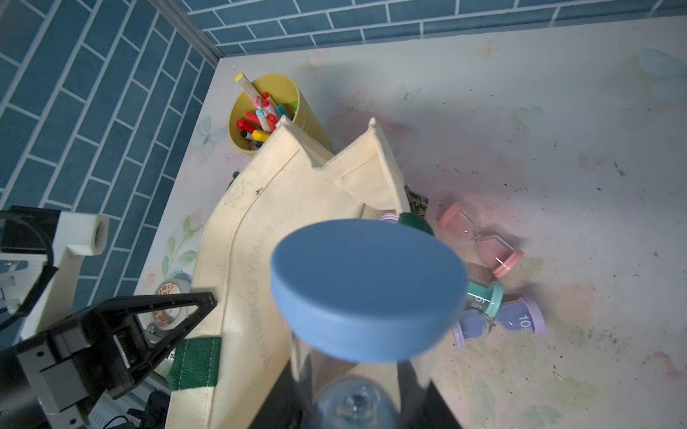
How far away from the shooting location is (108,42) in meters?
0.49

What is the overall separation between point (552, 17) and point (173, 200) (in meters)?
0.83

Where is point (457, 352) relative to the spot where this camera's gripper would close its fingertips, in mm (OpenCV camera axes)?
(152, 118, 232)

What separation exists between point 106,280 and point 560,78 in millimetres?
946

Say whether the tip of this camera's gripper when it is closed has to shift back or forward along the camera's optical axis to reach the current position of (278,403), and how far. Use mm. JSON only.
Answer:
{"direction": "back", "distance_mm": 35}

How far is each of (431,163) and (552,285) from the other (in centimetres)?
22.7

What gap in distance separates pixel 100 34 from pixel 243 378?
26.02 inches

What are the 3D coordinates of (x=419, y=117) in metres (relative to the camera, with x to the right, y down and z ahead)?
(0.133, -0.170, 0.430)

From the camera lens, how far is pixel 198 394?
0.22 m

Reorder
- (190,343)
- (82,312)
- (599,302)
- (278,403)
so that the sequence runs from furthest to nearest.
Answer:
(599,302)
(190,343)
(82,312)
(278,403)

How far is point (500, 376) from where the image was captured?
308 millimetres

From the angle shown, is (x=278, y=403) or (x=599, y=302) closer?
(x=278, y=403)

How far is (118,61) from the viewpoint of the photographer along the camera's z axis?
19.87 inches

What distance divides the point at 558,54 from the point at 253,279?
55.4 cm

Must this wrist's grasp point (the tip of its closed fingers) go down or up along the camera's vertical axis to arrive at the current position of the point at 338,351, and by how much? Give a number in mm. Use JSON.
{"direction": "up", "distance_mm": 24}

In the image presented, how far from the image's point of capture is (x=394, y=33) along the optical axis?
0.50 meters

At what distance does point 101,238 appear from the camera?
204mm

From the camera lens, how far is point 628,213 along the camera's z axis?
30.7cm

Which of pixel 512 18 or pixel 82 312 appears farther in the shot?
pixel 512 18

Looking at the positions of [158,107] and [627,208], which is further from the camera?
[158,107]

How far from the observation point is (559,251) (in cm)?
32.0

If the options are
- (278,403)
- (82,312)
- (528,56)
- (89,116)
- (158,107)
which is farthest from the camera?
(158,107)

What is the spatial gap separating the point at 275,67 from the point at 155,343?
581 millimetres

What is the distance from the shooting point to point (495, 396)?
0.30m

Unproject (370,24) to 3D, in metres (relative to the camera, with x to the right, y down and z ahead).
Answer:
(0.052, -0.373, 0.493)

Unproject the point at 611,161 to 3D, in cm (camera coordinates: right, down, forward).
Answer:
(36.3, -7.4, 32.6)

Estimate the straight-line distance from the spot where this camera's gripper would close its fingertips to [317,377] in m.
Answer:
0.04
